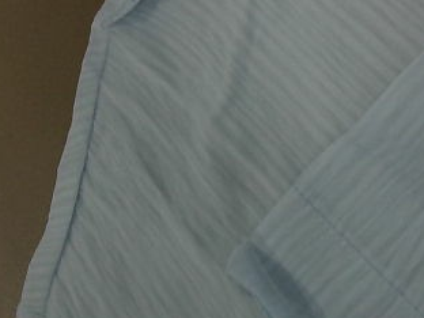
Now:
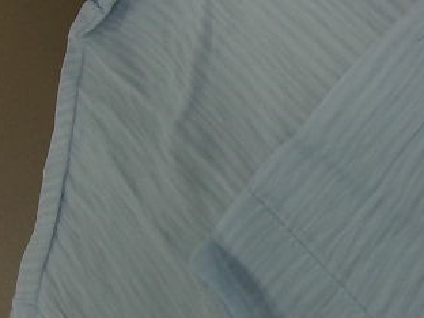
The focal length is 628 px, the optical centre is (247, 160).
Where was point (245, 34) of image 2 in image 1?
[294, 25]
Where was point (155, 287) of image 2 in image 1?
[184, 295]
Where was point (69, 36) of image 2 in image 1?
[93, 25]
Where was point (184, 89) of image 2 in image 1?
[223, 82]
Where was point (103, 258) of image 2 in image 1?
[124, 264]
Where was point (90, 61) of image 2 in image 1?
[116, 53]
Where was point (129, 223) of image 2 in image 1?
[156, 226]
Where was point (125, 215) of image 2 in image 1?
[151, 217]
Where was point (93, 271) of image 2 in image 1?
[112, 277]
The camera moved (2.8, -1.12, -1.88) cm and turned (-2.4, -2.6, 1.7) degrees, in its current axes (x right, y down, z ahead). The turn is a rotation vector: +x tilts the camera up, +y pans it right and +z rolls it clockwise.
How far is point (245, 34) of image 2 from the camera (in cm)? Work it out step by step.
Same point in image 1: (294, 25)
Lens distortion: small
Corrected for the turn = (294, 25) rotated by (2.4, 2.6, -1.7) degrees = (319, -5)
Shift in x = 319 - 245 = 74 px
Pixels from centre = 319 - 247 = 72 px
Depth = (focal length * move right - pixels from centre * move ahead) / shift = (628 * 2.8 - 72 * (-1.88)) / 74 = (1758.4 - (-135.36)) / 74 = 1893.76 / 74 = 25.6 cm
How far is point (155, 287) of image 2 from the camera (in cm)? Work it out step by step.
Same point in image 1: (184, 295)
Lens distortion: small
Corrected for the turn = (184, 295) rotated by (2.4, 2.6, -1.7) degrees = (217, 269)
Shift in x = 217 - 155 = 62 px
Pixels from centre = 217 - 247 = -30 px
Depth = (focal length * move right - pixels from centre * move ahead) / shift = (628 * 2.8 - (-30) * (-1.88)) / 62 = (1758.4 - 56.4) / 62 = 1702 / 62 = 27.5 cm
